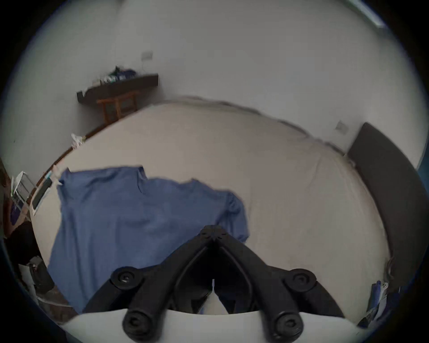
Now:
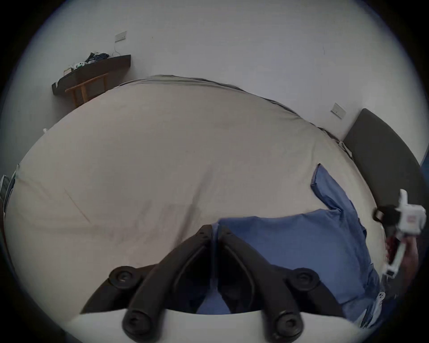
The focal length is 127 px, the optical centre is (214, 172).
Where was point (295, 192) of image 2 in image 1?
[303, 194]
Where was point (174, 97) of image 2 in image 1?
[212, 123]
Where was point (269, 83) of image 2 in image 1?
[283, 106]
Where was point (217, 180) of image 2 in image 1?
[258, 186]
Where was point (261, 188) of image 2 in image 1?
[282, 191]
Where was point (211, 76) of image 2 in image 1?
[233, 99]
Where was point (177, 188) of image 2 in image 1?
[238, 191]
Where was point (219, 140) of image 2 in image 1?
[254, 161]
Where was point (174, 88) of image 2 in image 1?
[207, 113]
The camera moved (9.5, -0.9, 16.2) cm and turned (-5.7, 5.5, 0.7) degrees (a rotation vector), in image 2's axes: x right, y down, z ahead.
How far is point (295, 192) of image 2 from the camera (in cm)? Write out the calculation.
Match in image 1: (303, 194)
Lens distortion: too large to triangulate
Estimated depth ≈ 25.2 cm
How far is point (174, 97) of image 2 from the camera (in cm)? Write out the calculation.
Match in image 1: (212, 123)
Lens distortion: too large to triangulate
Estimated depth ≈ 48.0 cm
